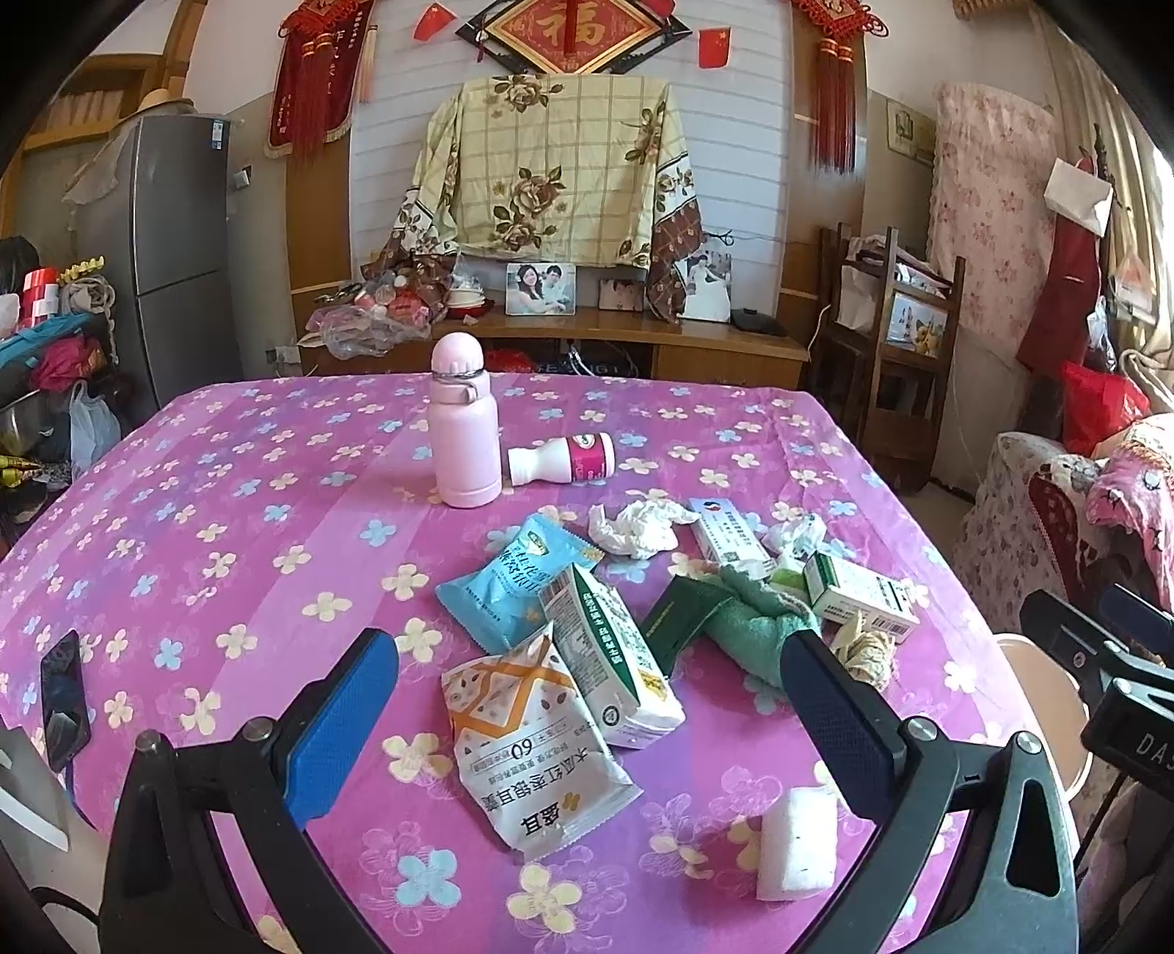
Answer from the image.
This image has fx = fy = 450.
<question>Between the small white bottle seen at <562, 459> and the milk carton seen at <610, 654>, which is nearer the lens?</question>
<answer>The milk carton.</answer>
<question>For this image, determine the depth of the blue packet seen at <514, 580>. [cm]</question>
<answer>Around 32.6cm.</answer>
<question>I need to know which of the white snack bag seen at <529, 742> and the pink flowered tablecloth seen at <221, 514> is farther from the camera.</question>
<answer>The pink flowered tablecloth.</answer>
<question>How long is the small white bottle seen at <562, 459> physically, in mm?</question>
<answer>Around 112mm.</answer>
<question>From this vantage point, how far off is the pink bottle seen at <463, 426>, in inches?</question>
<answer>Around 15.5in.</answer>
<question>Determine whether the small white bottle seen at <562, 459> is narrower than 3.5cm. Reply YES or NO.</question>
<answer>NO.</answer>
